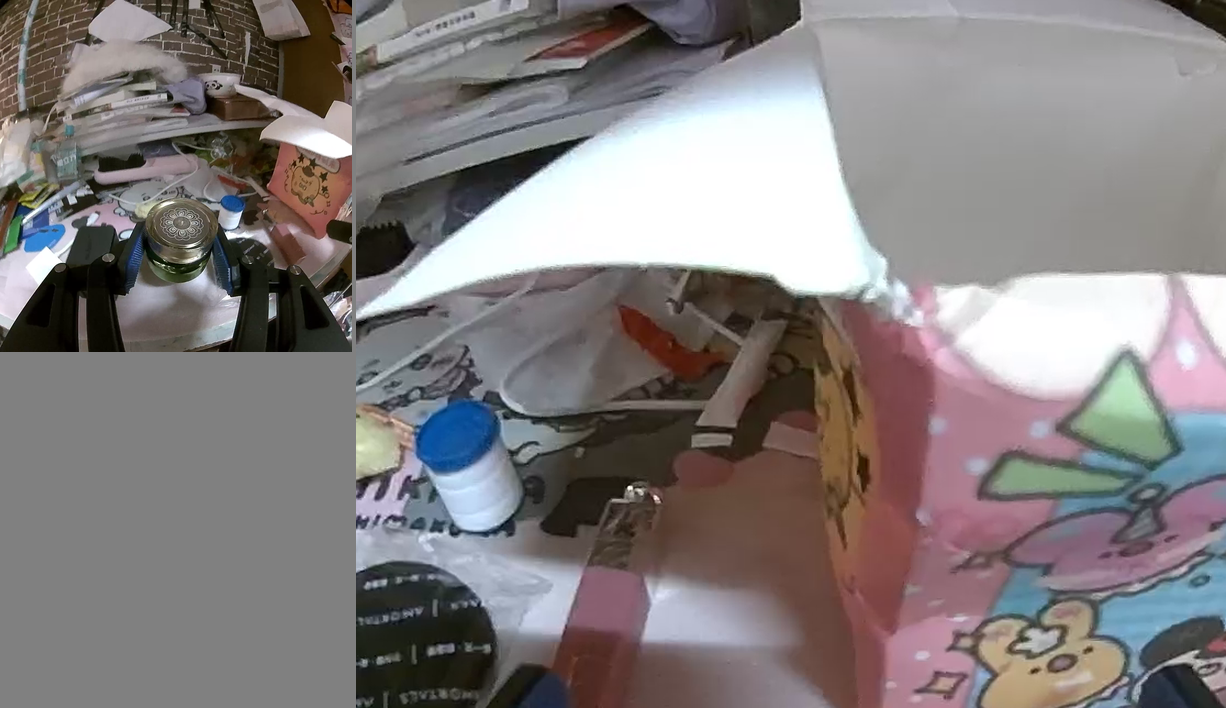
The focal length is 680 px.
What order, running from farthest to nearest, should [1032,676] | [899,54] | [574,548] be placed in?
1. [574,548]
2. [899,54]
3. [1032,676]

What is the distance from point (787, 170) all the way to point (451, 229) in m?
0.331

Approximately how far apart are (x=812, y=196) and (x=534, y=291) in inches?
10.63

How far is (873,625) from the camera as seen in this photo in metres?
0.115

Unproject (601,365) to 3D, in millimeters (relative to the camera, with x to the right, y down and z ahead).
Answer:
(-79, 3, 273)

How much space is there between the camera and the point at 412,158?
318 millimetres

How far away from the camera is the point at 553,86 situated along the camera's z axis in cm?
31.0

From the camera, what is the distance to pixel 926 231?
21.5cm

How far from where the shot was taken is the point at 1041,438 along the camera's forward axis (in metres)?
0.074

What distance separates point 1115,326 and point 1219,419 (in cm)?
2.0

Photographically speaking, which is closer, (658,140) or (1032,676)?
(658,140)

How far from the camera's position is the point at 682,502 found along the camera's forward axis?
22.0cm

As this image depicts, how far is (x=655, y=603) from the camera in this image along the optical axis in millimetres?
188

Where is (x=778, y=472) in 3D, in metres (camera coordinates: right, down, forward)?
(-0.005, 0.041, 0.230)

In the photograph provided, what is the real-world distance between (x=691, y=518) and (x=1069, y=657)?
0.433 ft

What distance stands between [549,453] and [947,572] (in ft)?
0.606

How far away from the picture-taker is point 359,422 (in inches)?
8.78

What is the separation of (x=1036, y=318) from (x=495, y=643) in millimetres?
175

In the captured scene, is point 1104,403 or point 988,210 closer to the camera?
point 1104,403

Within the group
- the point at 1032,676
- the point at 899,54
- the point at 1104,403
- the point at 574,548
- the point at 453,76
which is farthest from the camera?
the point at 453,76

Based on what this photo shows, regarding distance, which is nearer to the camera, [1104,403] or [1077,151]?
[1104,403]

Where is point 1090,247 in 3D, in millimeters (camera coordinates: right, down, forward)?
(101, -40, 214)

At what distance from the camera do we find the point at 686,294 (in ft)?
1.007
